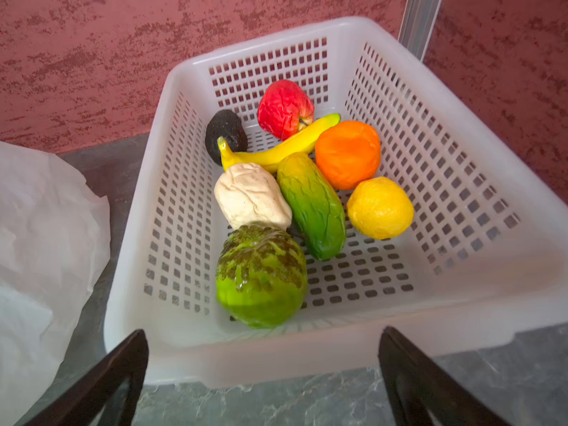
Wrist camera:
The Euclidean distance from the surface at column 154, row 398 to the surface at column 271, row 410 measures 10.3 centimeters.
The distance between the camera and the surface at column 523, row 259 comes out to 15.3 centimeters.
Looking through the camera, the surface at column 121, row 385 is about 7.7 centimeters away.
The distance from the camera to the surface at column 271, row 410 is 19.1 centimeters.
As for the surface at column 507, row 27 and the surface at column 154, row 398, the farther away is the surface at column 507, row 27.
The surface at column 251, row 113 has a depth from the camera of 36.2 centimeters.
